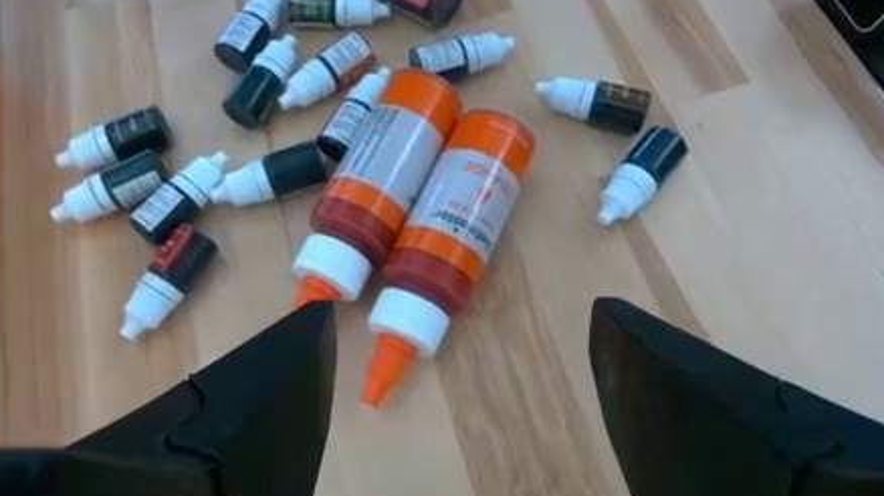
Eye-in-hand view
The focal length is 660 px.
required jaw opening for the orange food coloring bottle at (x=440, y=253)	32 millimeters
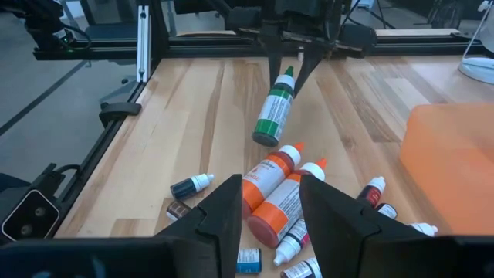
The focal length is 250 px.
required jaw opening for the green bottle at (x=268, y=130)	31 millimeters
